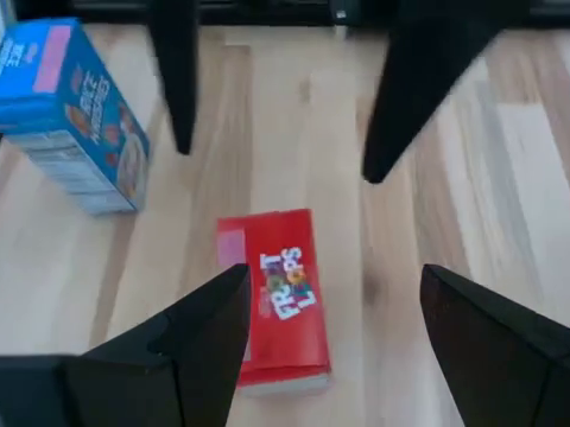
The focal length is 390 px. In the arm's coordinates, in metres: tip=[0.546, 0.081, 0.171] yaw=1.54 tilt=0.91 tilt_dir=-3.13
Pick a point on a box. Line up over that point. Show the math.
Box: pixel (54, 106)
Going straight down, the gripper lands at: (331, 379)
Error right in the picture ≈ -0.152 m
Error up in the picture ≈ 0.119 m
Picture right, in the arm's axes = (cos(yaw), sin(yaw)) = (cos(1.54), sin(1.54)) = (0.031, 1.000)
Picture up, in the arm's axes = (-sin(yaw), cos(yaw)) = (-1.000, 0.031)
Move = error right × picture right + error up × picture up = -0.152 × (0.031, 1.000) + 0.119 × (-1.000, 0.031) = (-0.124, -0.148) m
New position = tip + move = (0.546, 0.081) + (-0.124, -0.148) = (0.422, -0.067) m
Length of the move = √((-0.124)² + (-0.148)²) = 0.193 m
Lined up before moving (within 0.02 m)? 0.193 ≥ 0.02, so no
